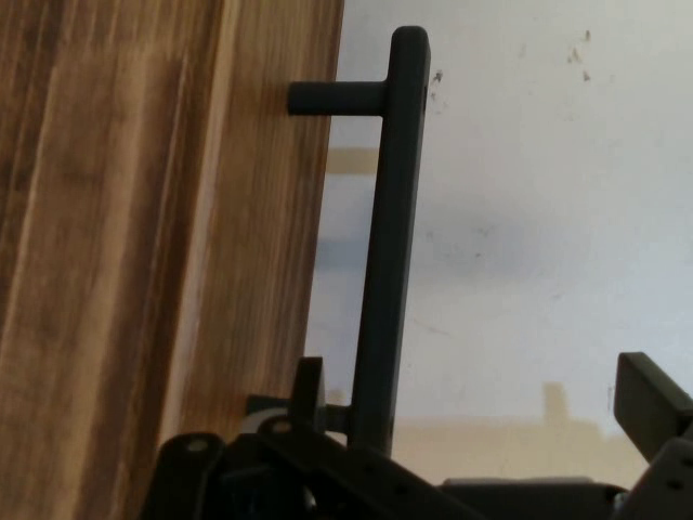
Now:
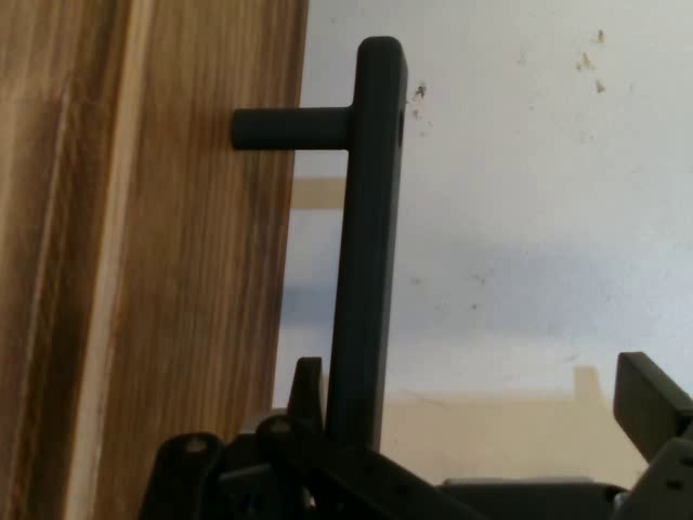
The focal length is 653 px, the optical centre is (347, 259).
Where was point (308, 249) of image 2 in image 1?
[339, 207]
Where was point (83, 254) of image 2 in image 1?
[192, 175]
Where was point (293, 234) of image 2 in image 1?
[328, 194]
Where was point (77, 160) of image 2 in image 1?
[190, 106]
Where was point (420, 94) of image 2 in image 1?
[437, 80]
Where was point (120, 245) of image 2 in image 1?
[216, 172]
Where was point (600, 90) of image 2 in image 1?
[586, 79]
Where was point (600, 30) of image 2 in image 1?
[587, 30]
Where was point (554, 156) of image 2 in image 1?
[548, 132]
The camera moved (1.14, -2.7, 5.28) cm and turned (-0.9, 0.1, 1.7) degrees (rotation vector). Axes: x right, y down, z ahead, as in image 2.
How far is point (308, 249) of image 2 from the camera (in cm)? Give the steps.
Match in image 1: (339, 207)
Lens distortion: small
Corrected for the turn = (339, 207) rotated by (0.9, -0.1, -1.7) degrees = (336, 197)
Shift in y = 197 - 249 = -52 px
Pixels from centre = 197 - 259 = -62 px
Depth = (focal length · move down - pixels from centre · move ahead) / shift = (653 · (-2.7) - (-62) · 5.28) / (-52) = (-1763.1 - (-327.36)) / (-52) = -1435.74 / (-52) = 27.6 cm
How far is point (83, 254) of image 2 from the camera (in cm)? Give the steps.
Match in image 1: (192, 175)
Lens distortion: small
Corrected for the turn = (192, 175) rotated by (0.9, -0.1, -1.7) degrees = (188, 169)
Shift in x = 188 - 83 = 105 px
Pixels from centre = 188 - 347 = -159 px
Depth = (focal length · move right - pixels from centre · move ahead) / shift = (653 · 1.14 - (-159) · 5.28) / 105 = (744.42 - (-839.52)) / 105 = 1583.94 / 105 = 15.1 cm
